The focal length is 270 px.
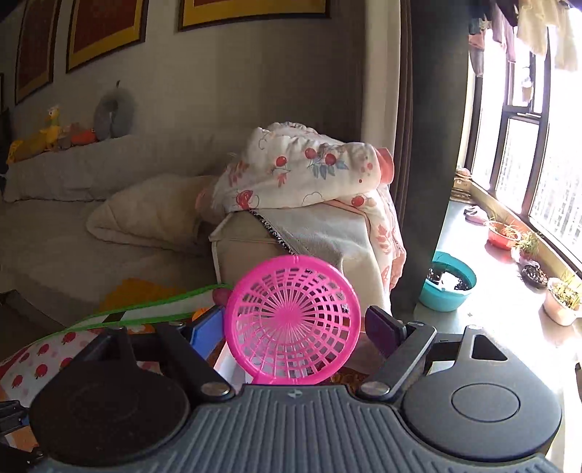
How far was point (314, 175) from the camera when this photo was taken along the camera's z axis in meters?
0.429

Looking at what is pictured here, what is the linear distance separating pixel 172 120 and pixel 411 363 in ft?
4.444

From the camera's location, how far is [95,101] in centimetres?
105.9

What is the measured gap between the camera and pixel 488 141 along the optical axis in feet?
7.932

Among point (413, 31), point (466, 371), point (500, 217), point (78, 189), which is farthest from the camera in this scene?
point (500, 217)

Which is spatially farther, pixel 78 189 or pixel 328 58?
pixel 78 189

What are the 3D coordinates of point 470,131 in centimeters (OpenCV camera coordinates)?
(223.6, -144.2, 272.1)

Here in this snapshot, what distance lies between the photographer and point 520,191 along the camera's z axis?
1920mm

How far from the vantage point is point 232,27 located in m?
0.886

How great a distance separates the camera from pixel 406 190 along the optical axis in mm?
767

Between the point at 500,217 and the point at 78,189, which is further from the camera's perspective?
the point at 500,217

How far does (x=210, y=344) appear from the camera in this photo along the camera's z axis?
10.4 centimetres

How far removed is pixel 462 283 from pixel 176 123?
5.342ft

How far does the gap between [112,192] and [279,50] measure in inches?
38.89

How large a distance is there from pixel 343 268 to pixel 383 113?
0.468m

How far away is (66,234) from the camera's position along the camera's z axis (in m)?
0.745

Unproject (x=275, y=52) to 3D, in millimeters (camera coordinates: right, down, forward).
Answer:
(-87, -813, 937)

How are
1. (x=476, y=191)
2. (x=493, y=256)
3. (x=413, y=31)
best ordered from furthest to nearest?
(x=476, y=191), (x=493, y=256), (x=413, y=31)

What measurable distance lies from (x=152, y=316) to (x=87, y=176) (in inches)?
45.31

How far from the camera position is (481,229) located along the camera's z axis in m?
2.004

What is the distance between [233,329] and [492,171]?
3298 mm

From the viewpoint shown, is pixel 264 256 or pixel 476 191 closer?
pixel 264 256

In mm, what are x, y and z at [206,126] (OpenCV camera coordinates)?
(-407, -541, 1108)
